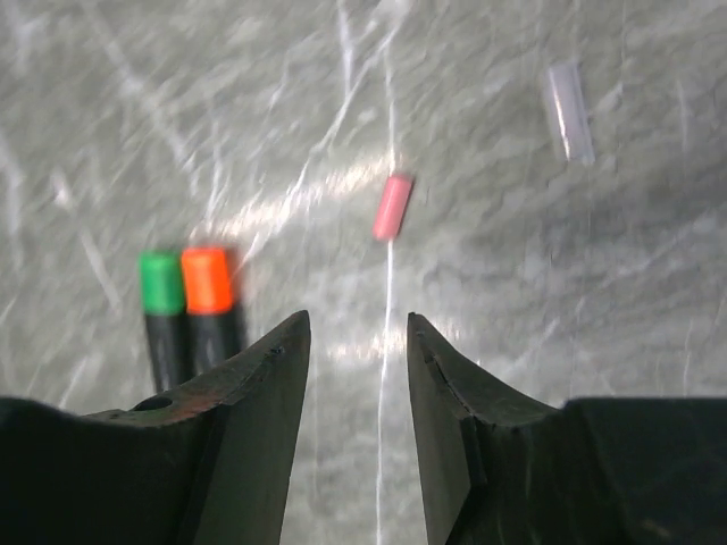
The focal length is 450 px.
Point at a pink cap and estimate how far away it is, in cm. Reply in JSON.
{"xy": [398, 190], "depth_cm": 21.3}
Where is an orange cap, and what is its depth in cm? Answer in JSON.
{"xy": [208, 284], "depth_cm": 24.5}
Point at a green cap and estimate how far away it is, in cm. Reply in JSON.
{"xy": [163, 284], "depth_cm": 25.4}
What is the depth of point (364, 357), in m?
0.247
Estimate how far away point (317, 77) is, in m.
0.217
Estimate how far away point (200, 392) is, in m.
0.083
